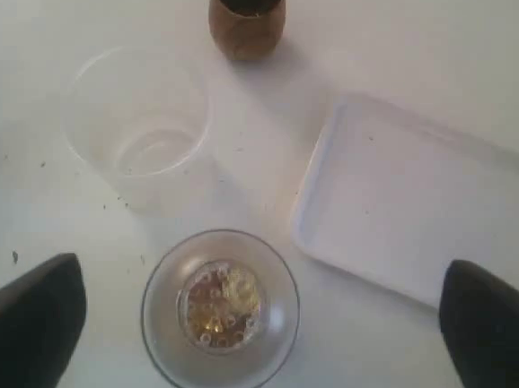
sideways and up-down gripper shift to the wooden cup = 0.010m left, 0.076m up.
sideways move to the white tray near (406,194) = 0.141m right.
remaining gripper advance to the white tray = 0.290m.
